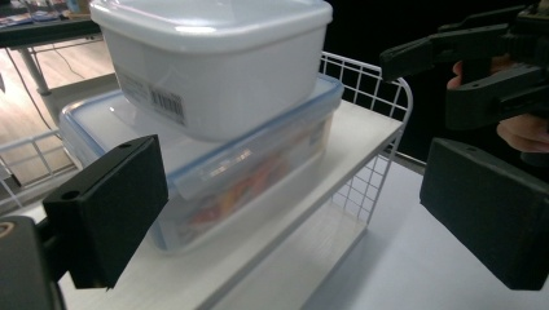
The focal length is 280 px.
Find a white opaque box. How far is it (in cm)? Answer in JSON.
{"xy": [216, 58], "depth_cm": 13.5}
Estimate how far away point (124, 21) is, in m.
0.145
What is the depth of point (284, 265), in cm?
38.1
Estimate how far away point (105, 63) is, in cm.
231.3
